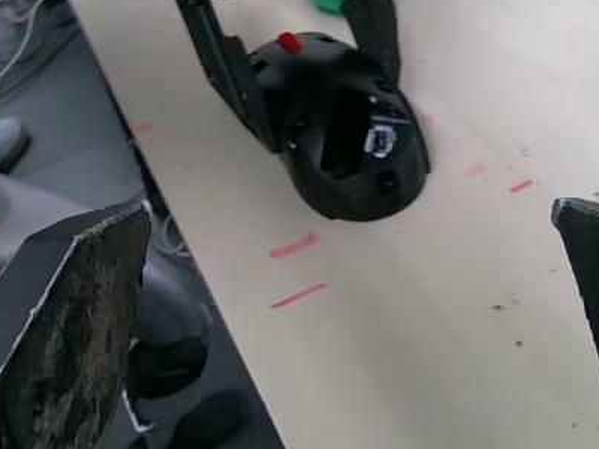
farther from camera: the point at [342, 322] or the point at [541, 159]? Tell me briefly.

The point at [541, 159] is the farther one.

What depth does the camera see the point at [397, 86] at? Tell me briefly.

Depth: 25.1 centimetres.

What's the depth to the point at [59, 268]? Tell me briefly.

I'd say 6.8 centimetres.

Depth to the point at [92, 288], please. Tell me briefly.

Somewhere near 7.5 centimetres.

